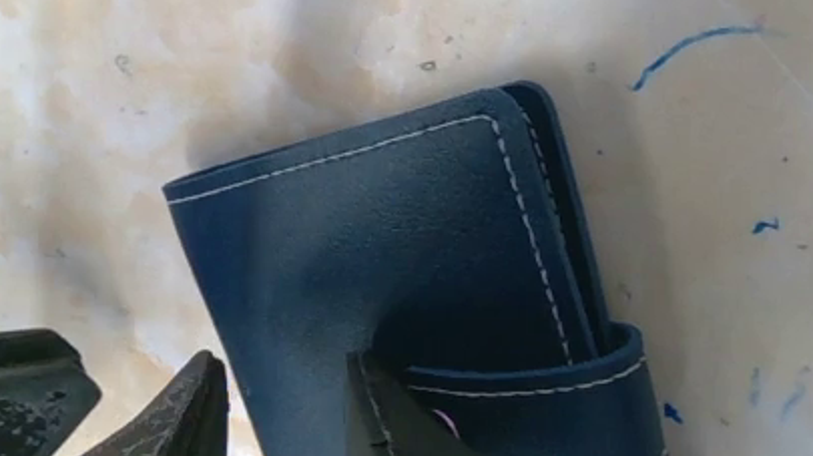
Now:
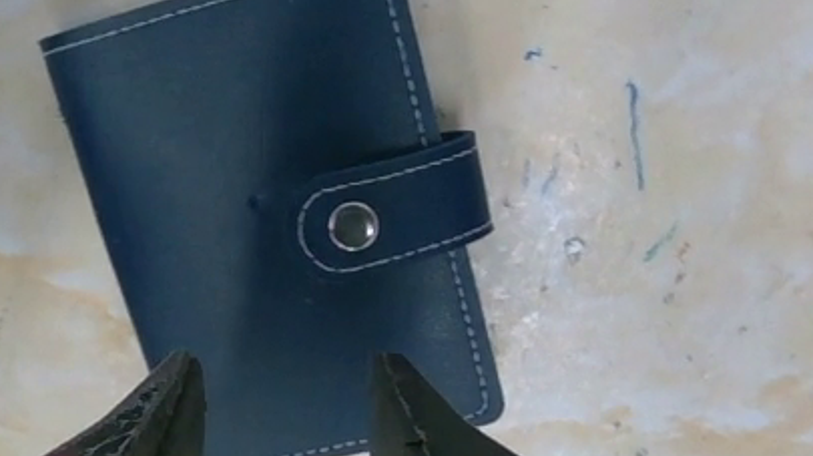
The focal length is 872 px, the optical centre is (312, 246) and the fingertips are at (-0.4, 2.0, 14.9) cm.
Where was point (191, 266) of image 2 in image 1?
[312, 440]
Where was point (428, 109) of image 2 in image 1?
[577, 302]
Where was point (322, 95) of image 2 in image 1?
[432, 278]
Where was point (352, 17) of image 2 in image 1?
[464, 187]
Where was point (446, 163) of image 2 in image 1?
[595, 387]
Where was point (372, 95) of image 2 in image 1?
[495, 283]
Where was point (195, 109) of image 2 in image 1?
[301, 278]
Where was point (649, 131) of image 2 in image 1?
out of view
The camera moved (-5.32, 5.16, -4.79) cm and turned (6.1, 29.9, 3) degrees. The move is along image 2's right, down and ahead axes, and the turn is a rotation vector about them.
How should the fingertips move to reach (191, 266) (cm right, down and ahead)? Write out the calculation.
Same point in image 1: (312, 440)
Lens distortion: small
Without the rotation = (312, 440) rotated by (-6.1, -29.9, -3) degrees = (-183, 594)
Parallax in x = -183 - 191 = -374 px
Pixels from centre = -183 - 312 = -495 px
Depth = (focal length · move right - pixels from centre · move ahead) / parallax = (872 · (-5.32) - (-495) · (-4.79)) / (-374) = (-4639.04 - 2371.05) / (-374) = -7010.09 / (-374) = 18.7 cm
Right of the camera = (x - centre x) · depth / focal length = (191 - 312) · 18.7 / 872 = -2.6 cm
Down from the camera = (y - centre y) · depth / focal length = (266 - 246) · 18.7 / 872 = 0.4 cm
From the fingertips = (right, down, depth) - fingertips = (-2.6, 0.4, 18.7) - (-0.4, 2.0, 14.9) = (-2.2, -1.6, 3.8) cm
Between the fingers? no
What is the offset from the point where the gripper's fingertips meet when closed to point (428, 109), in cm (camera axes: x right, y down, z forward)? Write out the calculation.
Same point in image 1: (577, 302)
Lens distortion: small
Without the rotation = (577, 302) rotated by (-6.1, -29.9, -3) degrees = (116, 395)
Parallax in x = 116 - 428 = -312 px
Pixels from centre = 116 - 312 = -196 px
Depth = (focal length · move right - pixels from centre · move ahead) / parallax = (872 · (-5.32) - (-196) · (-4.79)) / (-312) = (-4639.04 - 938.84) / (-312) = -5577.88 / (-312) = 17.9 cm
Right of the camera = (x - centre x) · depth / focal length = (428 - 312) · 17.9 / 872 = 2.4 cm
Down from the camera = (y - centre y) · depth / focal length = (109 - 246) · 17.9 / 872 = -2.8 cm
From the fingertips = (right, down, depth) - fingertips = (2.4, -2.8, 17.9) - (-0.4, 2.0, 14.9) = (2.8, -4.8, 3.0) cm
Between the fingers? no
